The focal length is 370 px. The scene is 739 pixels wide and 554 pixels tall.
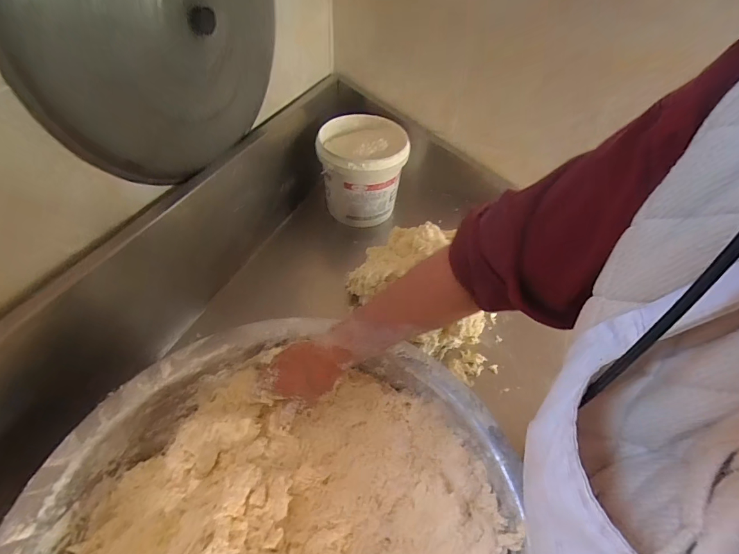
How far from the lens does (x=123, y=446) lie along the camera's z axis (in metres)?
0.477

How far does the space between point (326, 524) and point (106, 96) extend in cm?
58.5

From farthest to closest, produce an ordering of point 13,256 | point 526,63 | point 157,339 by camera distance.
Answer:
1. point 157,339
2. point 526,63
3. point 13,256

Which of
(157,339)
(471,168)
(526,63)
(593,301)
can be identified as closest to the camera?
(593,301)

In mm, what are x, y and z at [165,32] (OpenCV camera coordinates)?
(-264, -317, 484)

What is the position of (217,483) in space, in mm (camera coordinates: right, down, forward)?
(-176, 238, 430)

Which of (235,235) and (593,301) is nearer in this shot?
(593,301)

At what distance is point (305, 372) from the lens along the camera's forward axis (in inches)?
18.26

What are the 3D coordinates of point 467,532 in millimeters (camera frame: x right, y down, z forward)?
(111, 288, 420)

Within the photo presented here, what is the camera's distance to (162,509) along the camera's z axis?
39.9 centimetres

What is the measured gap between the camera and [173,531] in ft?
1.349

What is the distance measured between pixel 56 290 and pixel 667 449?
2.198 ft

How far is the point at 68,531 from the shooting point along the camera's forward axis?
418 mm

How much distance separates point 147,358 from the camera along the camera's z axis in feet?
2.771

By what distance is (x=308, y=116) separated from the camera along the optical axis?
3.311ft

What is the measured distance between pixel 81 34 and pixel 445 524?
2.225 feet

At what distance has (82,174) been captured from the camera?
19.15 inches

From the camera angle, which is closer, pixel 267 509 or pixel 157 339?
pixel 267 509

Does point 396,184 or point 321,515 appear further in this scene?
point 396,184

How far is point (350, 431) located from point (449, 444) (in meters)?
0.135

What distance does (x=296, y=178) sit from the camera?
89.4cm

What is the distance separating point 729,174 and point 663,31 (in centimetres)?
86.2

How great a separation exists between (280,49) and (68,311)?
771 mm
